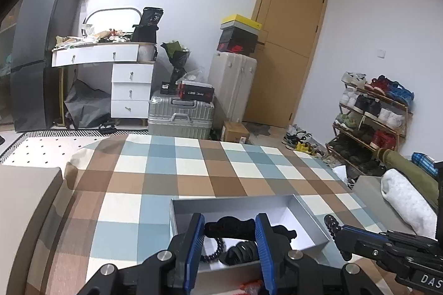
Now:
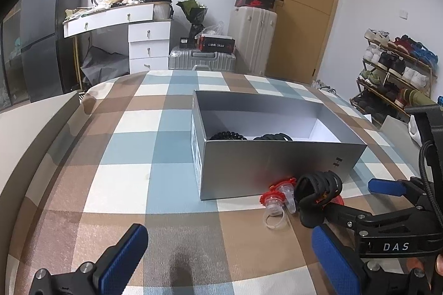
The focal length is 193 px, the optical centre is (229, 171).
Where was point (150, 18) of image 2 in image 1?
[134, 59]
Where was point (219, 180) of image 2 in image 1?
[196, 289]
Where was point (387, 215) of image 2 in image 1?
moved
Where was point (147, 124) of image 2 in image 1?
[128, 213]
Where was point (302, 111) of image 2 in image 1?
[272, 204]
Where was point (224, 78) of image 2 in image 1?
[200, 149]
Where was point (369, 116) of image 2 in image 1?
[342, 168]
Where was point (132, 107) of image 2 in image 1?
[112, 187]
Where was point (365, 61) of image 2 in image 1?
[341, 105]
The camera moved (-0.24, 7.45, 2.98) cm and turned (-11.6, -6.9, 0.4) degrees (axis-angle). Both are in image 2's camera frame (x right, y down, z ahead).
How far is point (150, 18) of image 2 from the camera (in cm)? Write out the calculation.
Same point in image 1: (134, 59)
Lens distortion: too large to triangulate
Depth by eye ≈ 100.3 cm
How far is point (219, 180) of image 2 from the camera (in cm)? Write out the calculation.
Same point in image 1: (196, 289)
Lens distortion: too large to triangulate
Depth by eye ≈ 15.9 cm
